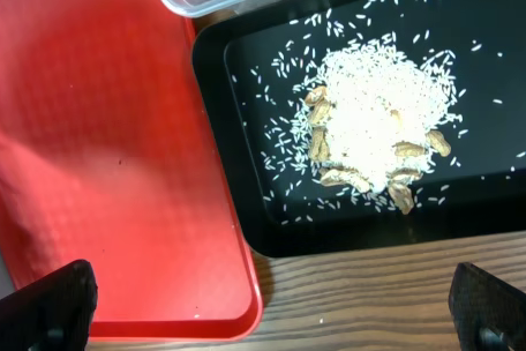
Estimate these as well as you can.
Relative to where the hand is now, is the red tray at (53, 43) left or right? Left.
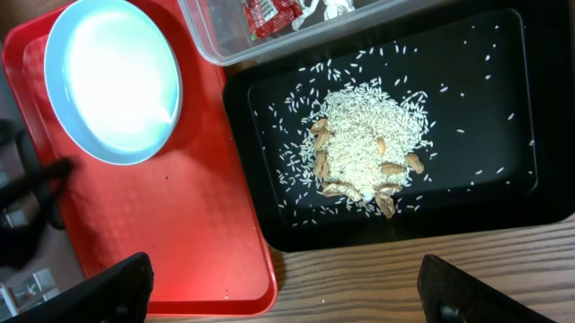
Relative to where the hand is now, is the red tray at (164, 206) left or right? Left.
